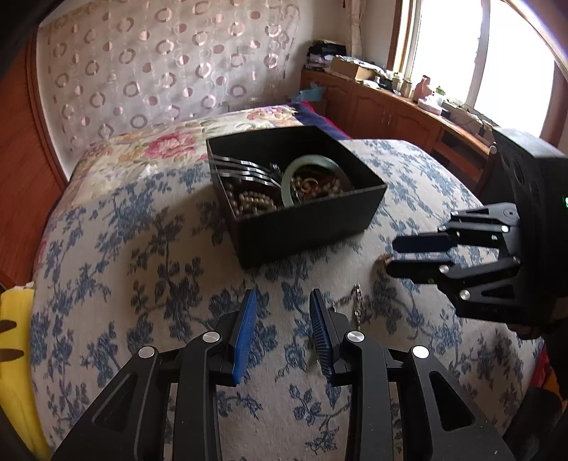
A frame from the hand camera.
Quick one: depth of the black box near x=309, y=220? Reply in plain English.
It's roughly 15.3 cm from the lens.
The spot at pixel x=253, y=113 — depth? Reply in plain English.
Roughly 116.3 cm from the viewpoint.
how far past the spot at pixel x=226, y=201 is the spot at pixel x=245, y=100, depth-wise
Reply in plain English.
Something like 158.9 cm.
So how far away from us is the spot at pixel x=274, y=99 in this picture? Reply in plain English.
About 183.7 cm from the camera.
